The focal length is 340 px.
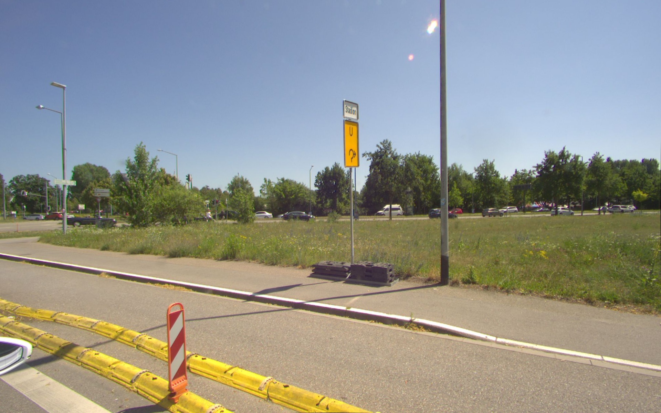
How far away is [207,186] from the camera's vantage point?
195ft

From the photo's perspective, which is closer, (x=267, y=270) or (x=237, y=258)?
(x=267, y=270)

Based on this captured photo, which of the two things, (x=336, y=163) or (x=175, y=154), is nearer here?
(x=175, y=154)

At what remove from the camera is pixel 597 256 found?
29.5 ft

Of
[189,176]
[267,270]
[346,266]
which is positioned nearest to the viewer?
[346,266]

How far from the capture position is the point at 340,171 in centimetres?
6787

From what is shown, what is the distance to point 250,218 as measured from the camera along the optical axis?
110 ft

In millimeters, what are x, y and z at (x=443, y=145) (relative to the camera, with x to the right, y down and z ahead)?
(2137, -1224, 6388)

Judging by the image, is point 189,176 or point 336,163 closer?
point 189,176

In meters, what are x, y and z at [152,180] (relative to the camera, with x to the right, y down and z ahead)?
(-13.15, -2.29, 24.90)

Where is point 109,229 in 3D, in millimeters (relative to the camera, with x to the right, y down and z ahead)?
(-12790, 895, 19536)

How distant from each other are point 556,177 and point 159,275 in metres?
59.4

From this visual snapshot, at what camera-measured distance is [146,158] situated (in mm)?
24633

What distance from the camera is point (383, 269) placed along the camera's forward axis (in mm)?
6462

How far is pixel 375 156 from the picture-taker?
46177 mm

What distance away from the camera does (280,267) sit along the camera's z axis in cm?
852

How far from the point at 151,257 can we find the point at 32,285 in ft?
11.2

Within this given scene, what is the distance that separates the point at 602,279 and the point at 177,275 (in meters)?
8.77

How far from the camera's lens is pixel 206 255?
1034 centimetres

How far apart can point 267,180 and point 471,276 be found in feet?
219

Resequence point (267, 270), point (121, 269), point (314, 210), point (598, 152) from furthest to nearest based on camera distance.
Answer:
point (314, 210) → point (598, 152) → point (121, 269) → point (267, 270)

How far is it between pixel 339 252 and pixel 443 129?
165 inches

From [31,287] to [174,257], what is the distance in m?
3.72
